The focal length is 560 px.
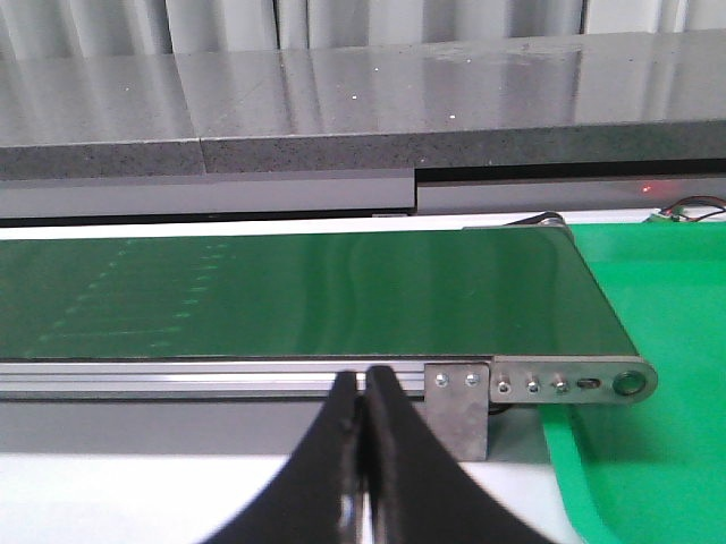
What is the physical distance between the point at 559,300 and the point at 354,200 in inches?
12.85

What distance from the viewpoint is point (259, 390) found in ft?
1.006

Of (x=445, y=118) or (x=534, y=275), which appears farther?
(x=445, y=118)

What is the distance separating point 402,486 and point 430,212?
1.849ft

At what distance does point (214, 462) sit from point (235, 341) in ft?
0.248

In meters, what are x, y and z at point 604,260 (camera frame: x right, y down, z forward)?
(0.216, 0.001, 0.495)

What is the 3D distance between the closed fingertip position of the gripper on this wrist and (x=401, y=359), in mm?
180

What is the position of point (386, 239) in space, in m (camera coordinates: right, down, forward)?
(0.020, -0.014, 0.414)

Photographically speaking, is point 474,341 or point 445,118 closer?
point 474,341

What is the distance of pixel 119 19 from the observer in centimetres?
113.3

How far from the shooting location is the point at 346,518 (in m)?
0.065

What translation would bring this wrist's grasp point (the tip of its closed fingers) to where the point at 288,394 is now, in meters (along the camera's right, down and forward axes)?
(-0.042, 0.043, 0.191)

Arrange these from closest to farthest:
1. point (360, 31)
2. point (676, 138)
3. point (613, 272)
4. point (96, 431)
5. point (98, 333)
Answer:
point (98, 333) → point (96, 431) → point (613, 272) → point (676, 138) → point (360, 31)

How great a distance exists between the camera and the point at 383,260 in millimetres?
388

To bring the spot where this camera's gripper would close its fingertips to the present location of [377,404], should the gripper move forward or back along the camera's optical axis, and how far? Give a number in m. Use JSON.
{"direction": "back", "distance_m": 0.021}

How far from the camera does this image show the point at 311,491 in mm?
72

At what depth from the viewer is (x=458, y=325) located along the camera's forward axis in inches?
12.38

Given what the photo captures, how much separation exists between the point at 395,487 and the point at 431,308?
26.2 cm

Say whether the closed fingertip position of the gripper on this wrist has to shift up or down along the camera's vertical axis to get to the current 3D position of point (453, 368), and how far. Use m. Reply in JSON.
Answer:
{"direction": "down", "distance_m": 0.025}

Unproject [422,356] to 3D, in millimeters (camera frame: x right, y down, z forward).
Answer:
(33, 51, 293)

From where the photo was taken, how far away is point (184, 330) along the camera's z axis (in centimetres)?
32.7

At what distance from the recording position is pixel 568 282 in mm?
349

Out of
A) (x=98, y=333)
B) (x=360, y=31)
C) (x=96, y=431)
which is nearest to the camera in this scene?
(x=98, y=333)

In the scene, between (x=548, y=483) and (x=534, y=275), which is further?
(x=534, y=275)

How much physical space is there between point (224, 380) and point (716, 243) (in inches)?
16.90

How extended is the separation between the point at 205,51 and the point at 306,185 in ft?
2.258

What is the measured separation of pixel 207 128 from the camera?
61.3 cm
